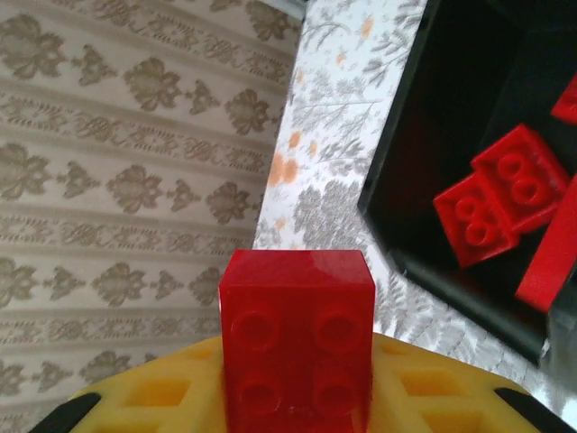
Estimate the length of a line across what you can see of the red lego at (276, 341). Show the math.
Actual size ≈ 3.0 cm
Opposite edges: (223, 341), (370, 341)
Size in the image = 370 − 223 = 147 px
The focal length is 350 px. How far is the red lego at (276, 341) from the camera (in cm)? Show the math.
Distance = focal length × actual size / size in the image = 350 × 3.0 / 147 = 7.1 cm
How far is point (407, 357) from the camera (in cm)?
7.5
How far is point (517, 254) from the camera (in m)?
0.199
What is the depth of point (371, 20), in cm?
33.9
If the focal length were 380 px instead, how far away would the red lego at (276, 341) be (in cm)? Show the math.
Distance = focal length × actual size / size in the image = 380 × 3.0 / 147 = 7.8 cm
